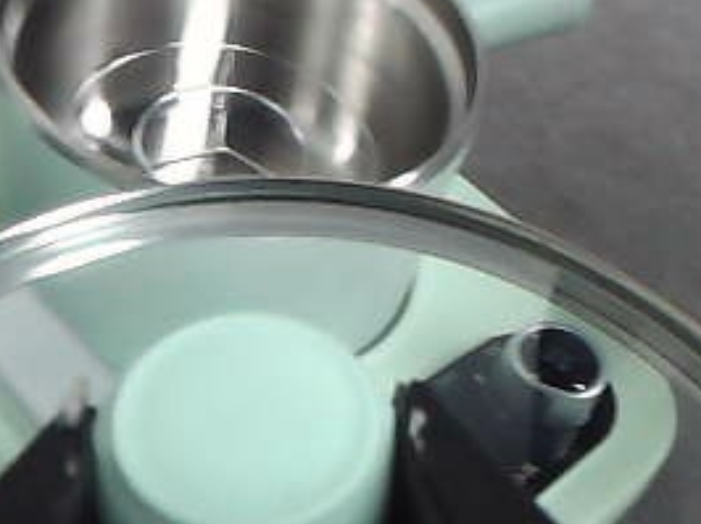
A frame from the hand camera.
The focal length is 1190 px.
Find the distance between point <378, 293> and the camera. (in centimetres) 39.0 cm
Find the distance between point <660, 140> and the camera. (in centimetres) 59.6 cm
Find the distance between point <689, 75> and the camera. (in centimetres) 63.6 cm
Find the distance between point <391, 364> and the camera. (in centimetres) 39.9 cm
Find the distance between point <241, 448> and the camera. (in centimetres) 11.3 cm
